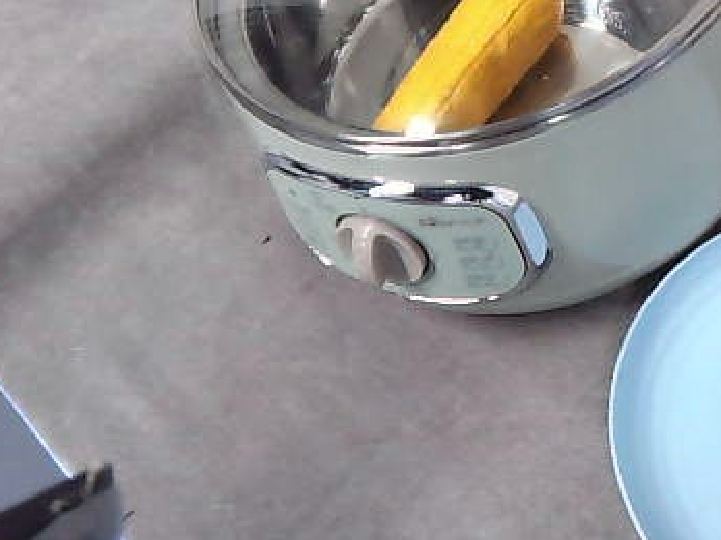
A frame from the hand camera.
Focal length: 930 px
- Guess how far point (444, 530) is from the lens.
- 15.1 inches
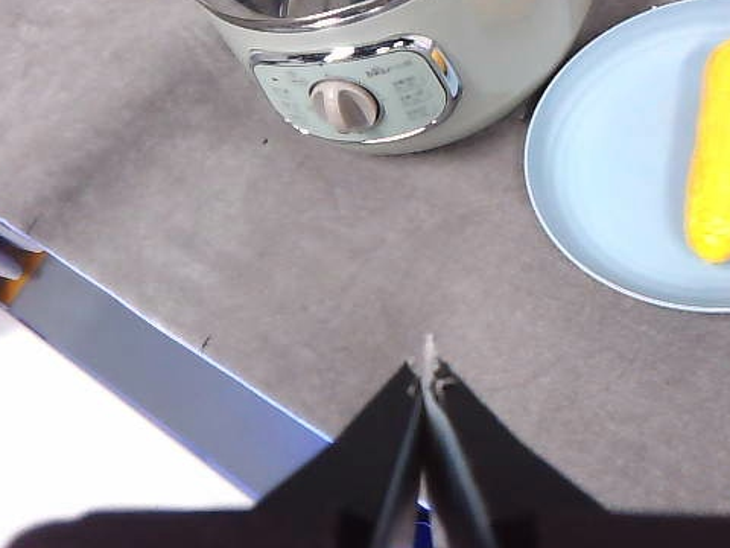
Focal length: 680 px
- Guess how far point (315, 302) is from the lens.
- 17.2 inches
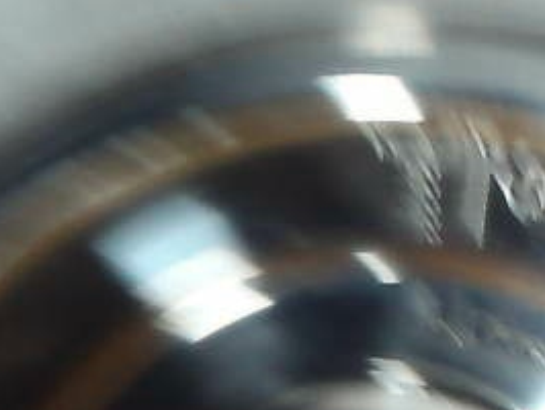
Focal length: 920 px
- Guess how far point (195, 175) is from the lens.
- 7.9 inches
